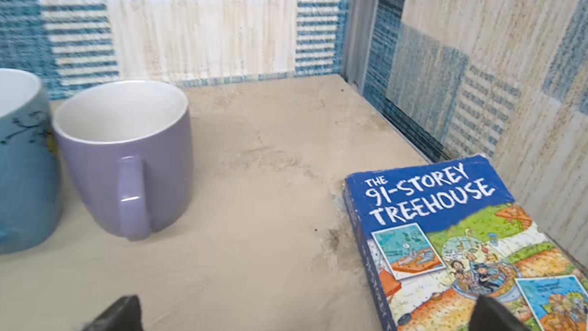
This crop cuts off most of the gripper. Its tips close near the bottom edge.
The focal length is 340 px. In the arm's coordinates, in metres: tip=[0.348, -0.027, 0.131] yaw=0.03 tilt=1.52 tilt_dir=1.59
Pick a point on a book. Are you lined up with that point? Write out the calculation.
Book: pixel (482, 274)
Going straight down, the gripper lands: below the picture
Offset right in the picture ≈ 0.123 m
Offset up in the picture ≈ 0.090 m
Picture right, in the arm's axes = (cos(yaw), sin(yaw)) = (cos(0.03), sin(0.03)) = (1.000, 0.030)
Picture up, in the arm's axes = (-sin(yaw), cos(yaw)) = (-0.030, 1.000)
Move = offset right * picture right + offset up * picture up = 0.123 * (1.000, 0.030) + 0.090 * (-0.030, 1.000) = (0.120, 0.094) m
New position = tip + move = (0.348, -0.027) + (0.120, 0.094) = (0.468, 0.067) m
Length of the move = sqrt(0.120^2 + 0.094^2) = 0.152 m
Lined up (within 0.02 m)? 0.152 >= 0.02, so no
